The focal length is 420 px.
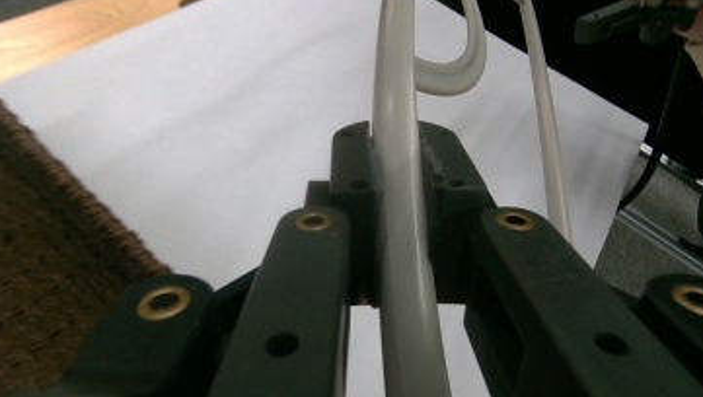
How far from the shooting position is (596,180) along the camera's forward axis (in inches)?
17.53

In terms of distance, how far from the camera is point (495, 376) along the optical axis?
7.7 cm

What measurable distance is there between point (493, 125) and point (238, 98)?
27.1cm

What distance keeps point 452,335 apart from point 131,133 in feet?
1.01

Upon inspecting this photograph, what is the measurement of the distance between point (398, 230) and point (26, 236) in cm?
30.4

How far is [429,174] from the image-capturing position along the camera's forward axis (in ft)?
0.31

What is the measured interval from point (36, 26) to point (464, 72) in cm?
47.0

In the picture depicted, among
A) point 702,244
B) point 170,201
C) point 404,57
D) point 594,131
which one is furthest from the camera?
point 702,244

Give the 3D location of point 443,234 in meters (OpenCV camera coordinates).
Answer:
(0.019, 0.008, 0.088)

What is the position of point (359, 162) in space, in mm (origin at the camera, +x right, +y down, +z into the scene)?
(2, -8, 98)

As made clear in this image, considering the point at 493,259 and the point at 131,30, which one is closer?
the point at 493,259

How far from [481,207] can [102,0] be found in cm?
54.2

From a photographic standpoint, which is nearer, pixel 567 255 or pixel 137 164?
pixel 567 255

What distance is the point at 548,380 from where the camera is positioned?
0.181 ft

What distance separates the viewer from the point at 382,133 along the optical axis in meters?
0.10

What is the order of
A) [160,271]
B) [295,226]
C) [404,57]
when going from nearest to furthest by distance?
[295,226] → [404,57] → [160,271]

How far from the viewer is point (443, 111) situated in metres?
0.46

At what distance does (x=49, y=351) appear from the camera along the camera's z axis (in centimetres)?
25.5

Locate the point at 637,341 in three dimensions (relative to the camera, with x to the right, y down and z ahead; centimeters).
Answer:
(3.7, 1.8, 5.2)

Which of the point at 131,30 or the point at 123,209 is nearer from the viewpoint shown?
the point at 123,209

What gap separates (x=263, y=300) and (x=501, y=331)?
0.142 ft

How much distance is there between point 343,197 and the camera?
0.09 m

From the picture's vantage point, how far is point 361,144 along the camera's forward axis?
0.351 feet
